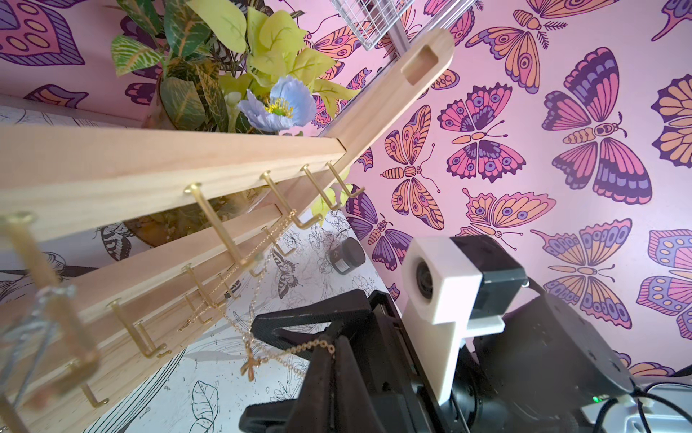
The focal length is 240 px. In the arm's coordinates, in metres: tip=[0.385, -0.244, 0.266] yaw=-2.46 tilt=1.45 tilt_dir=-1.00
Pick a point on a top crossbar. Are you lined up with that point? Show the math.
Top crossbar: at (149, 161)
Where the gripper would land, going straight down: below the picture
Offset right in the picture ~ -0.084 m
Offset up in the picture ~ 0.015 m
Picture right, in the arm's axes = (cos(yaw), sin(yaw)) = (cos(-2.46), sin(-2.46)) = (-0.777, -0.630)
Picture up, in the arm's axes = (-sin(yaw), cos(yaw)) = (0.630, -0.777)
Move = offset right * picture right + offset up * picture up = -0.084 * (-0.777, -0.630) + 0.015 * (0.630, -0.777) = (0.075, 0.041) m
Target = tip + move = (0.385, -0.244) + (0.075, 0.041) = (0.460, -0.203) m
Distance to move = sqrt(0.075**2 + 0.041**2) = 0.085 m
Lined up (within 0.02 m)? 0.085 >= 0.02, so no
